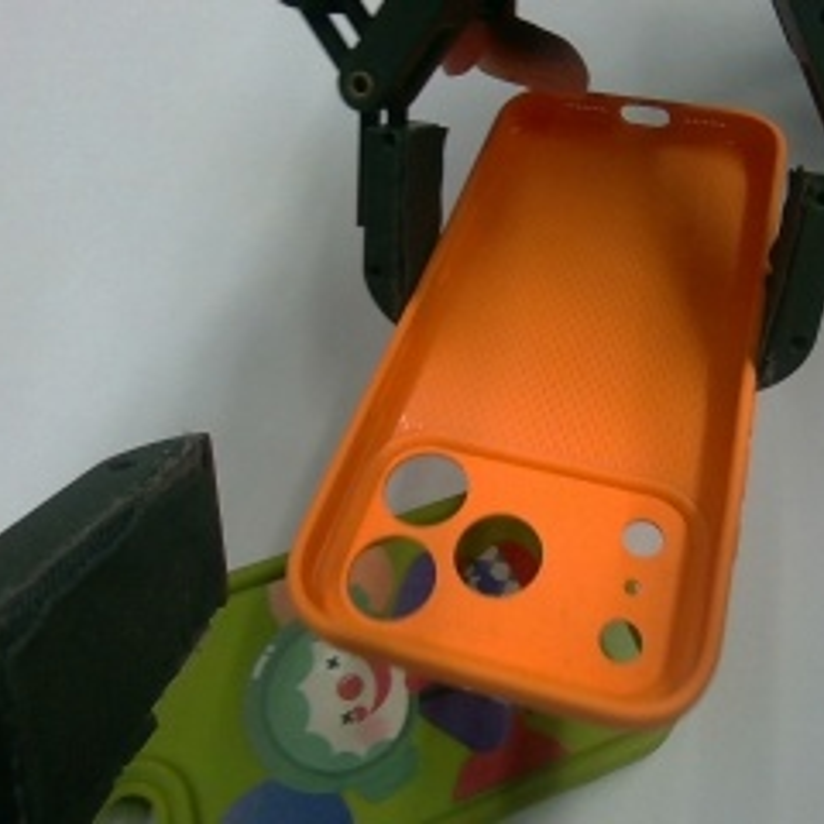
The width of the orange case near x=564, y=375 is 0.077 m.
